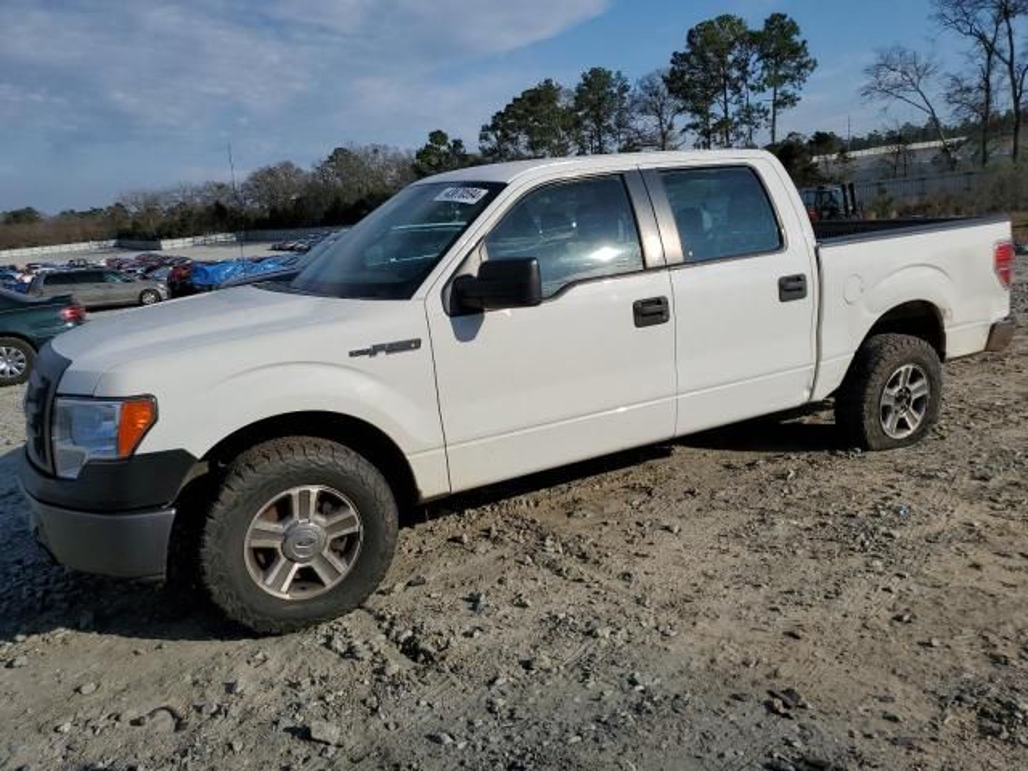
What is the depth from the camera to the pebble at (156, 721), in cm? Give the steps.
Edges: (132, 721), (179, 719)
Physical size parallel to the image plane ≈ 16.5 cm
Size in pixels = √((179 - 132)² + (721 - 719)²) = 47 px
Focal length ≈ 880 px
Distance = focal length · physical size / size in pixels = 880 · 16.5 / 47 = 308.9 cm
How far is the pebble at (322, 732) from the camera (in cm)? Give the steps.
Edges: (307, 728), (341, 736)
Physical size parallel to the image plane ≈ 11.7 cm
Size in pixels = √((341 - 307)² + (736 - 728)²) = 35 px
Distance = focal length · physical size / size in pixels = 880 · 11.7 / 35 = 294.2 cm
